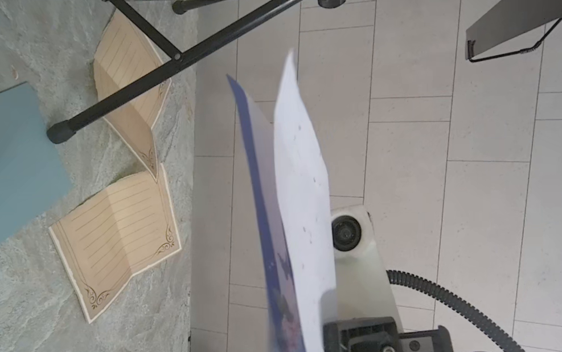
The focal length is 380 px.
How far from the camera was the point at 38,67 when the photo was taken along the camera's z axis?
1.286 ft

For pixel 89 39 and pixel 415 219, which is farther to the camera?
pixel 415 219

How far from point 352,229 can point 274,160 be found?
15.8 centimetres

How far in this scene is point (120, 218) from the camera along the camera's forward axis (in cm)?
50.2

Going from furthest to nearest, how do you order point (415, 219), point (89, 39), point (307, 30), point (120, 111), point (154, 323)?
point (307, 30), point (415, 219), point (154, 323), point (120, 111), point (89, 39)

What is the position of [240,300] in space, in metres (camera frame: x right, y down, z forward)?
(-0.080, 0.229, 0.721)

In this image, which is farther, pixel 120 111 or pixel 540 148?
pixel 540 148

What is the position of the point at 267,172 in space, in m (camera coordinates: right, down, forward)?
(-0.005, 0.000, 0.121)

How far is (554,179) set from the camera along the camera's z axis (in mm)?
591

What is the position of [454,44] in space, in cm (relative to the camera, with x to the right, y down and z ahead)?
(27.4, -19.1, 63.8)

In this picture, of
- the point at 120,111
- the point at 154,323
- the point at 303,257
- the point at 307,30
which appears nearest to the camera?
the point at 303,257

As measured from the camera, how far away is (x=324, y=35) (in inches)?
27.40

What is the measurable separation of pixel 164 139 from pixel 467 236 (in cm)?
50.5

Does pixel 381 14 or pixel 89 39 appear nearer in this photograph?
pixel 89 39

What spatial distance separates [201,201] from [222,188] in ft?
0.171

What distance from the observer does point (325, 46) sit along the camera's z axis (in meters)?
0.695

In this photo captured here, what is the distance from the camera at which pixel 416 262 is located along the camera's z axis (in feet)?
2.093

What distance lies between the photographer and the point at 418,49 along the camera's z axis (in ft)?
2.142

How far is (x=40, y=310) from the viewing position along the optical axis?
386 mm

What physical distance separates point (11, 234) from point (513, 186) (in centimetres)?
67.1

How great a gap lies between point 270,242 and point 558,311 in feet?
2.166

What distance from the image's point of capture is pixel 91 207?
1.492 feet

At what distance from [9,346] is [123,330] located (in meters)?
0.169
